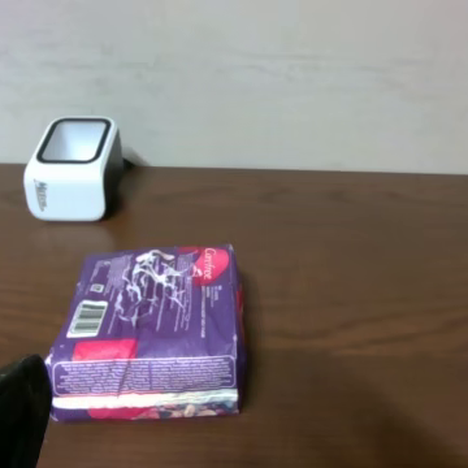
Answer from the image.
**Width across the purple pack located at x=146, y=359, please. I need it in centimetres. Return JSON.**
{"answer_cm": 11.0}

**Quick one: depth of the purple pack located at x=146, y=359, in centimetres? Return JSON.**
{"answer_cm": 24.3}

